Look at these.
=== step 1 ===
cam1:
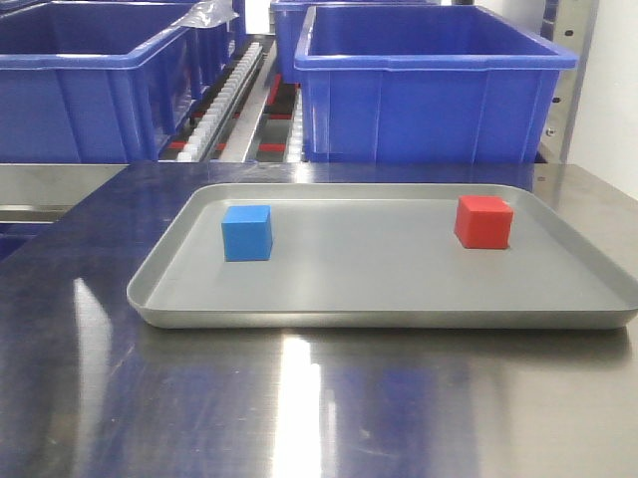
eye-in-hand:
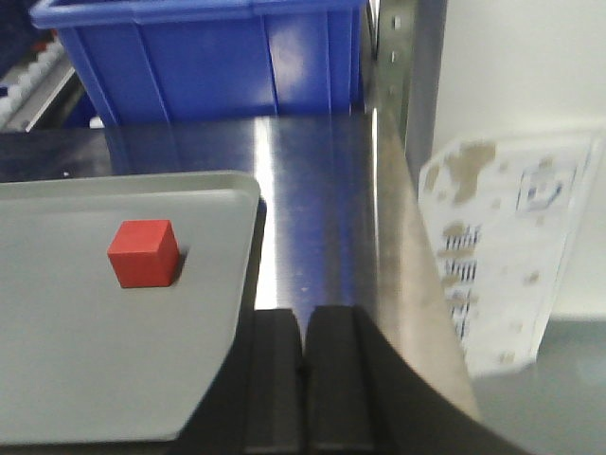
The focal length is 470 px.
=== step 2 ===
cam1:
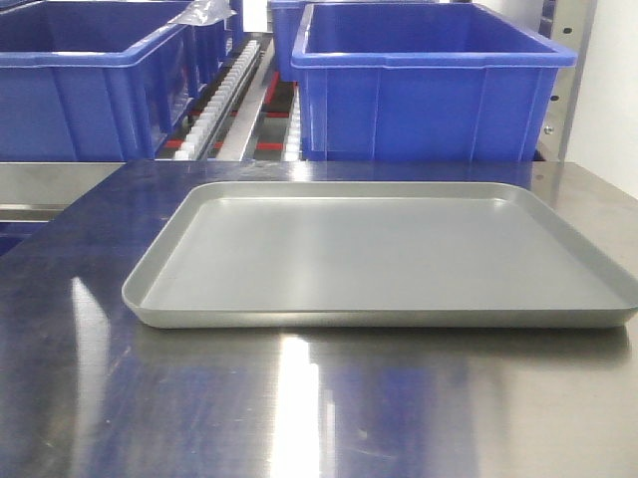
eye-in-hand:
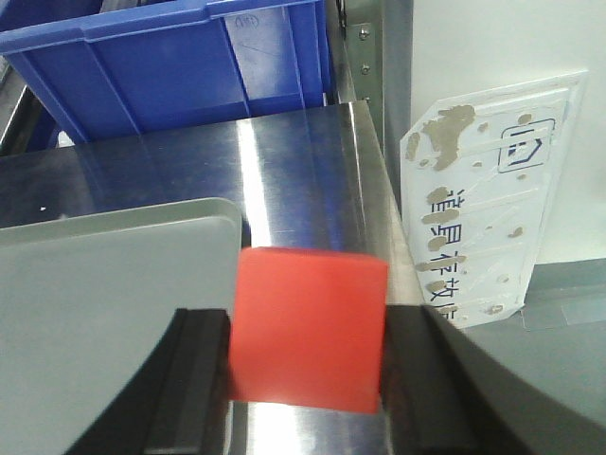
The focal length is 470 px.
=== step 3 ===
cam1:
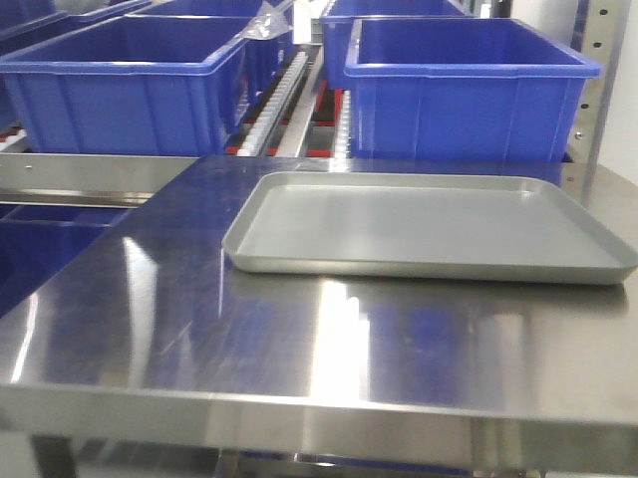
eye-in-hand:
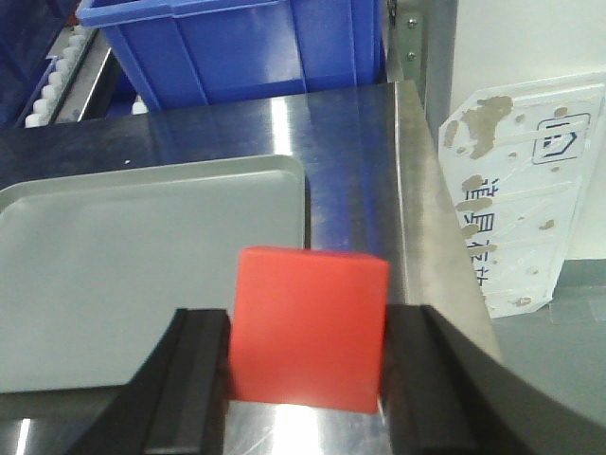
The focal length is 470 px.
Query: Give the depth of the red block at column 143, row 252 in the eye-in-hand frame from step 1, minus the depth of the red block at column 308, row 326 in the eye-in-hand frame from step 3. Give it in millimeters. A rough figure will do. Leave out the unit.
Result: 212
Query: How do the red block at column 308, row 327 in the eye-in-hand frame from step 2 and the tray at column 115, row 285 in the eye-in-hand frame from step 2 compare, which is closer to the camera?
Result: red block
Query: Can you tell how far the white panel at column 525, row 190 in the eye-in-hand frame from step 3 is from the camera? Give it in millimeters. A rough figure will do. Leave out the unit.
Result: 950
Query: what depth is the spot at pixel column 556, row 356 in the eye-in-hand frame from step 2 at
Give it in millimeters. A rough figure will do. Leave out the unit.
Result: 1130
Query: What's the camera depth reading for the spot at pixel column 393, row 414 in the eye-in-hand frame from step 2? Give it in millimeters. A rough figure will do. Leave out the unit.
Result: 94
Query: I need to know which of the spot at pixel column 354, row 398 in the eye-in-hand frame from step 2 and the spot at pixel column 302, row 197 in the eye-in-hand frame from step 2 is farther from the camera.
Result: spot at pixel column 302, row 197 in the eye-in-hand frame from step 2
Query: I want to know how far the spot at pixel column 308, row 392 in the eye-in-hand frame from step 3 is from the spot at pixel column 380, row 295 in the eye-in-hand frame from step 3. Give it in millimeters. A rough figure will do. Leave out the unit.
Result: 26
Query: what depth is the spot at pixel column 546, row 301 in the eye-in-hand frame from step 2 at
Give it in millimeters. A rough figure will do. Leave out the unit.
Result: 1226
